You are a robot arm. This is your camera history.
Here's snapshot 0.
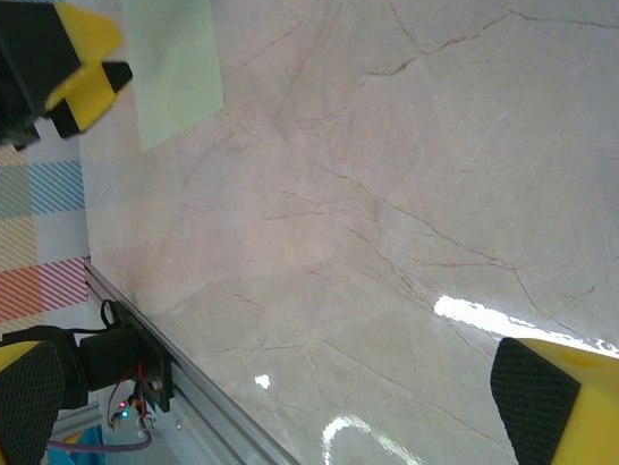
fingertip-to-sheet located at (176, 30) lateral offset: Left by 80 mm.
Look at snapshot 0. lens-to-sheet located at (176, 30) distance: 366 mm.
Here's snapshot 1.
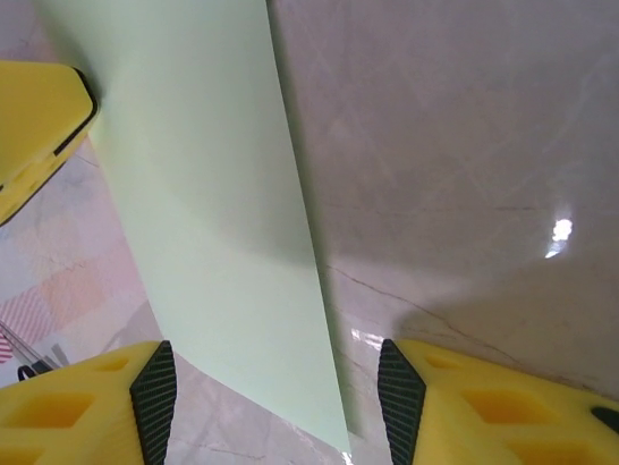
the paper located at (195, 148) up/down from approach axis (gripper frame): Up by 33 mm.
